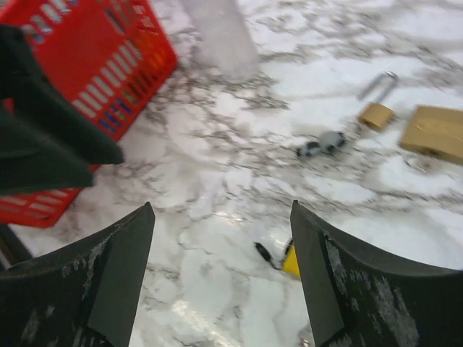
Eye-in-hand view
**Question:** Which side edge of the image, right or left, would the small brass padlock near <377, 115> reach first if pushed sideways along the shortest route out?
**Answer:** Right

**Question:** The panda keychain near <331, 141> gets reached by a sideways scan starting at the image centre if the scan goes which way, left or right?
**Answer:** Right

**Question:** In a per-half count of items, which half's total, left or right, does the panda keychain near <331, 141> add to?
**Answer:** Right

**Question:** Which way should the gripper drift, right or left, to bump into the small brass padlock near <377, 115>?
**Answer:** Right

